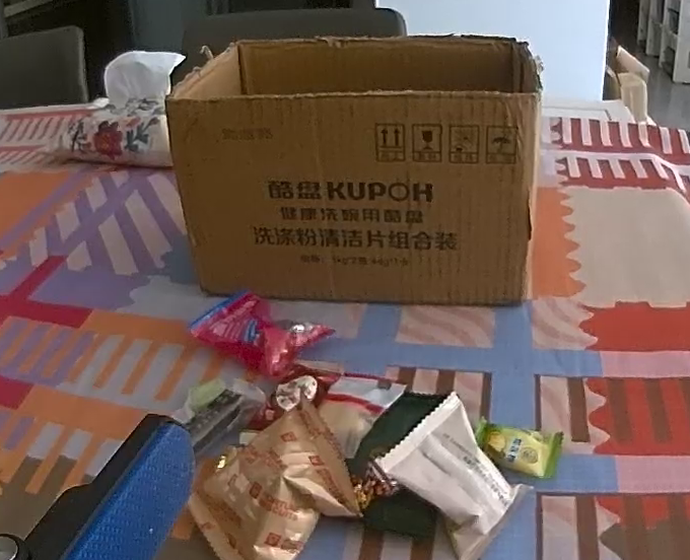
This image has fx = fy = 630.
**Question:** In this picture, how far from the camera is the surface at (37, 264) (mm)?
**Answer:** It's roughly 515 millimeters from the lens.

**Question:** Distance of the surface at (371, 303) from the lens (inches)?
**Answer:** Close to 16.8 inches.

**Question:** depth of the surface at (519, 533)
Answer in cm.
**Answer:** 26.6 centimeters.

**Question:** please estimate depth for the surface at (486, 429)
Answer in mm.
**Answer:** Maybe 314 millimeters.

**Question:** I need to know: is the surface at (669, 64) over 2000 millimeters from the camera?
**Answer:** Yes

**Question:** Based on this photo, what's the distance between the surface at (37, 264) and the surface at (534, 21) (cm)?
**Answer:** Looks like 132.4 centimeters.

